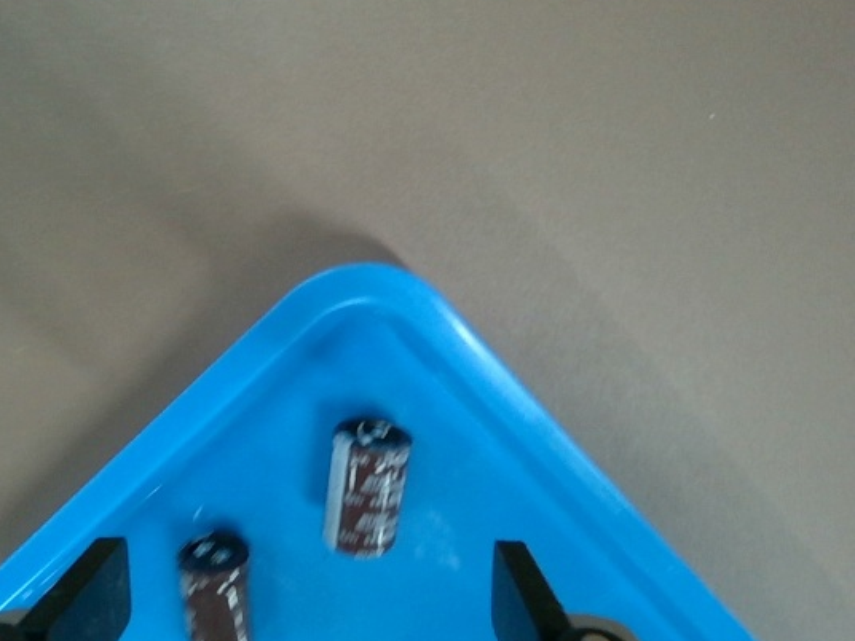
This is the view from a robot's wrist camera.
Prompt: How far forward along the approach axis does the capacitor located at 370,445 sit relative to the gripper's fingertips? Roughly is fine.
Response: 65 millimeters in the pointing direction.

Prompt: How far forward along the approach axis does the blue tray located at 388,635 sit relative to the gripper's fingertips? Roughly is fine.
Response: 113 millimeters in the pointing direction.

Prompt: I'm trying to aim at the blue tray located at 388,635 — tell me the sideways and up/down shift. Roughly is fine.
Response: It needs 28 millimeters right and 84 millimeters down.

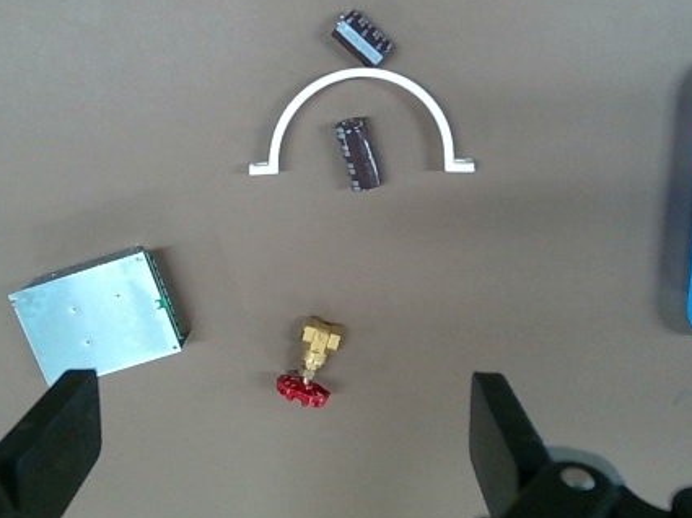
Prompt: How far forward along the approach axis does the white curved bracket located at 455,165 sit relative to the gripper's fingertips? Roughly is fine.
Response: 398 millimeters in the pointing direction.

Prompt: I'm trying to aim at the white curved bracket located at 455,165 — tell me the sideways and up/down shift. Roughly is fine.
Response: It needs 125 millimeters right and 30 millimeters up.

